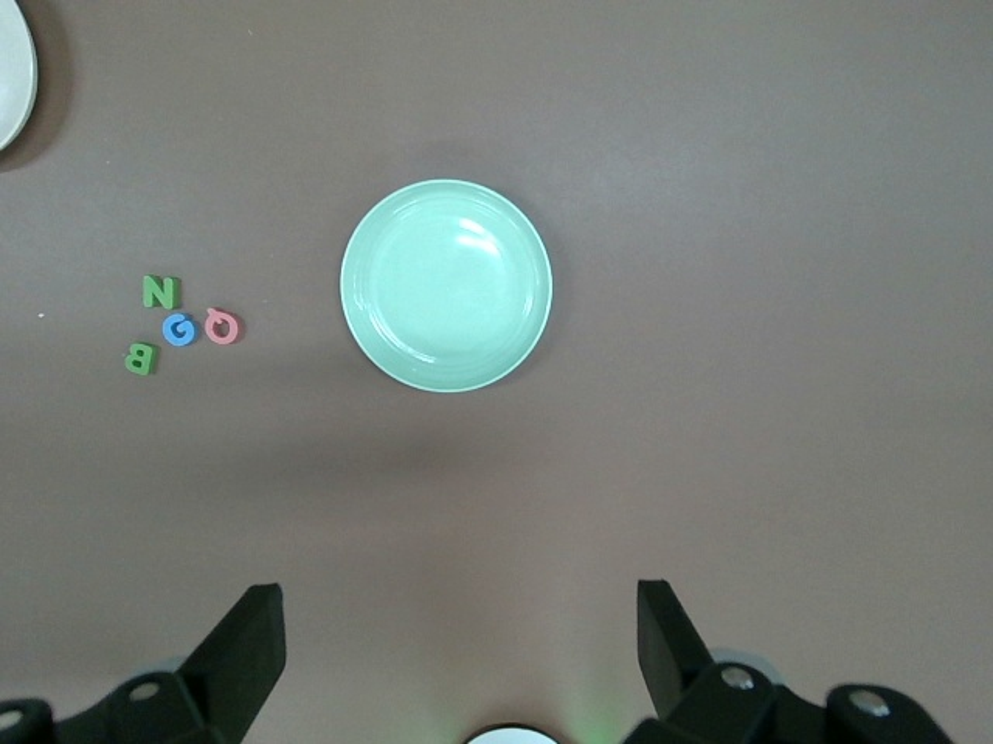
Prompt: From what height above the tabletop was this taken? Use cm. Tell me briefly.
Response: It's 59.0 cm up.

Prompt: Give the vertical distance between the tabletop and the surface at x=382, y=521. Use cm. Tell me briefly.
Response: Its height is 0.0 cm.

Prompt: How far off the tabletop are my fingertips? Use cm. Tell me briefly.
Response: I'd estimate 44.0 cm.

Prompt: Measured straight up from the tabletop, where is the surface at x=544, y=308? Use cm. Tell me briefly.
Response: It's 2.5 cm up.

